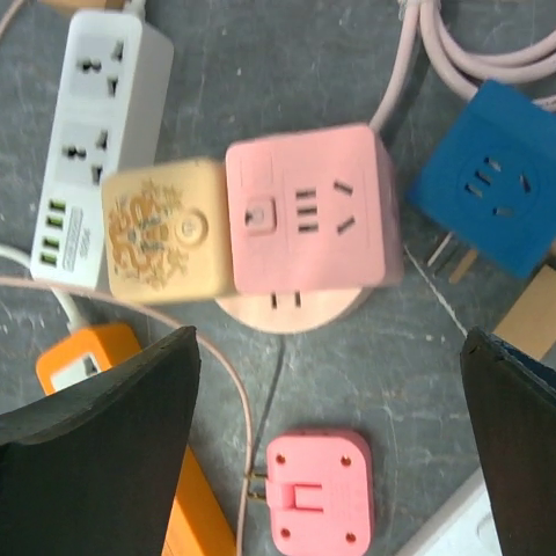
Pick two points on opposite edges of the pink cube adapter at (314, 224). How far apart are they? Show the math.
Real size ~ 5.8 cm
Opposite edges: (307, 132), (319, 288)
Size in pixels = sqrt((319 - 307)**2 + (288 - 132)**2) = 156 px
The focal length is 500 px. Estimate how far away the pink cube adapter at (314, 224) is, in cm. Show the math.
Depth = focal length * real size / size in pixels = 500 * 5.8 / 156 = 18.6 cm
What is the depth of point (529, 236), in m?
0.193
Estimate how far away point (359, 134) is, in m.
0.180
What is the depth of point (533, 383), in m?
0.098
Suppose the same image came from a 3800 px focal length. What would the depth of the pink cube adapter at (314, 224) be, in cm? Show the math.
Depth = focal length * real size / size in pixels = 3800 * 5.8 / 156 = 141.3 cm
